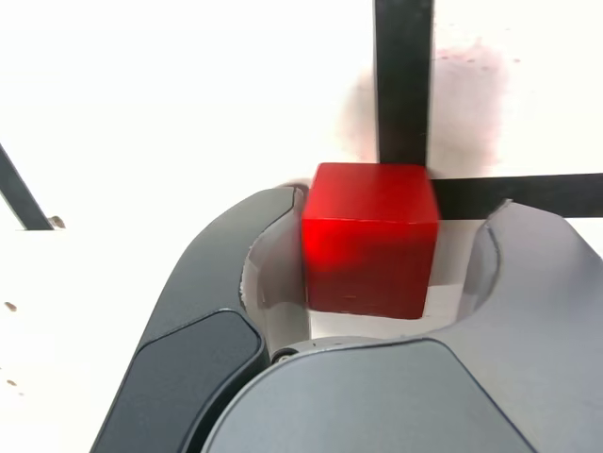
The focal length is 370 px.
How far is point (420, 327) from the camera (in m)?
0.177
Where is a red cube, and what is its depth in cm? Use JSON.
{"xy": [369, 221], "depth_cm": 10.5}
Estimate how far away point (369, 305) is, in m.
0.120
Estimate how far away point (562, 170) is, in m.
0.127
